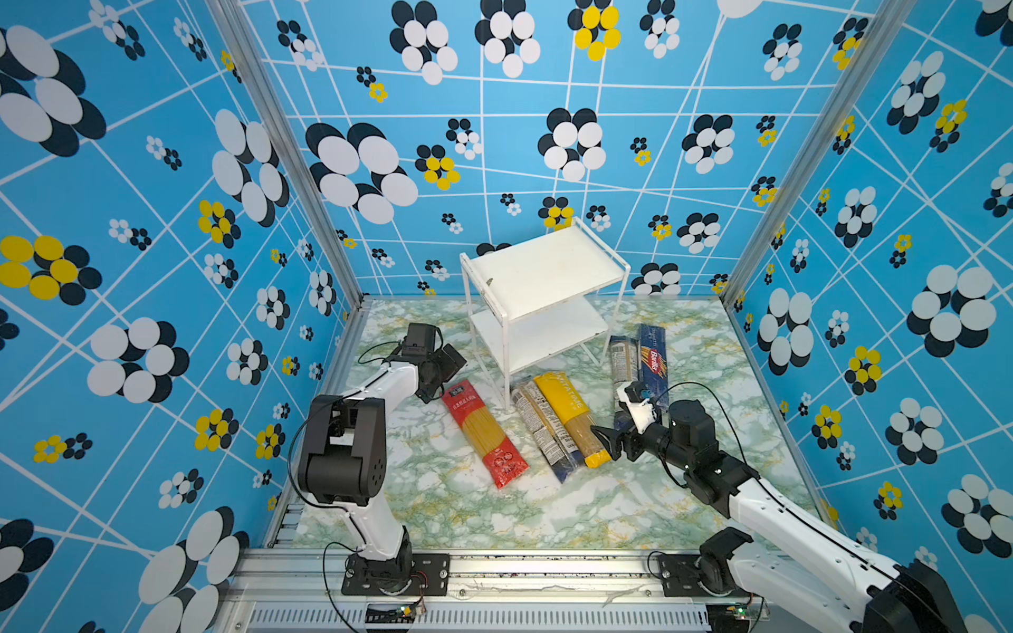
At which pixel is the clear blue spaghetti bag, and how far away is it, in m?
(534, 410), 0.942 m
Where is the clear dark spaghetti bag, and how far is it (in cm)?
(624, 351), 105.5 cm
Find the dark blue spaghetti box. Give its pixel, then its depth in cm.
(648, 336), 108.3 cm
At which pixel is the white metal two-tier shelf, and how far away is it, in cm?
(533, 299), 76.6 cm
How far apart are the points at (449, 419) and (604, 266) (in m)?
0.521
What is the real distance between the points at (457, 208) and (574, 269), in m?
0.404
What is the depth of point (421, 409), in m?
0.984
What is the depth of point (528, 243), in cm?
87.7
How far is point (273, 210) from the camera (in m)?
0.865
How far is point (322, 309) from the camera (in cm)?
109.0
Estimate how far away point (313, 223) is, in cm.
101.4
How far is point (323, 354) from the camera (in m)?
1.108
